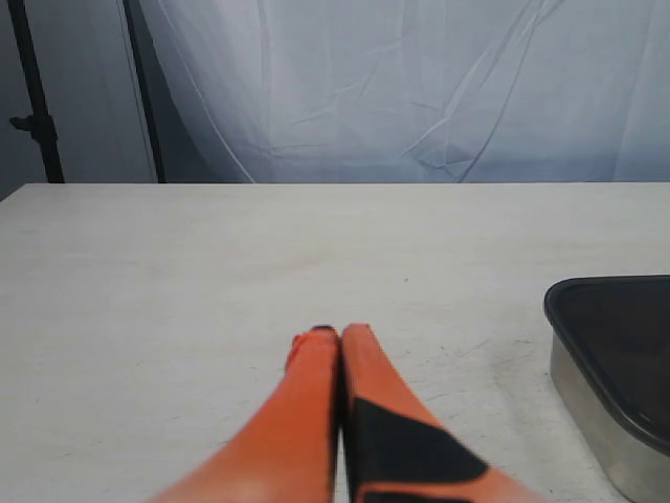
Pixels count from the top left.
distance from camera to the black stand pole at pixel (31, 94): 716 millimetres
the spot at pixel (184, 303) distance from lens: 468 millimetres
dist the spot at pixel (627, 460) to the black stand pole at pixel (31, 94): 784 millimetres
